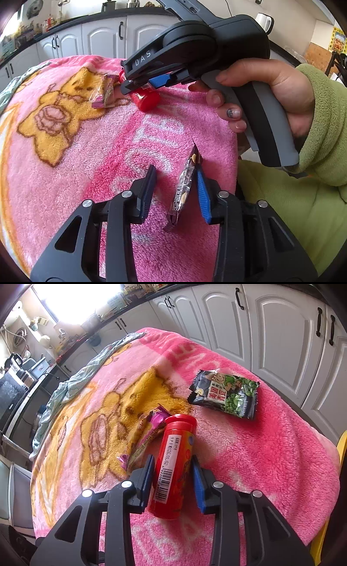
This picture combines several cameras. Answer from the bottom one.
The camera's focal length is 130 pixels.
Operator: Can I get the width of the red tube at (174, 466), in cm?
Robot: 2.7 centimeters.
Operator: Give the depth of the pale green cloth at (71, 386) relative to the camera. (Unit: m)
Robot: 0.362 meters.
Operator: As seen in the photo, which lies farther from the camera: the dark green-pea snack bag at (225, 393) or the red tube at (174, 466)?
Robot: The dark green-pea snack bag.
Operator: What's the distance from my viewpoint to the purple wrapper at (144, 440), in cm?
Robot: 13.8 centimeters.
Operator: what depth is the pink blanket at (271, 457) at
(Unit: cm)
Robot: 8.9 centimeters.
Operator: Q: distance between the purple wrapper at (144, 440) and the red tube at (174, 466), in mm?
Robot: 53 millimeters.
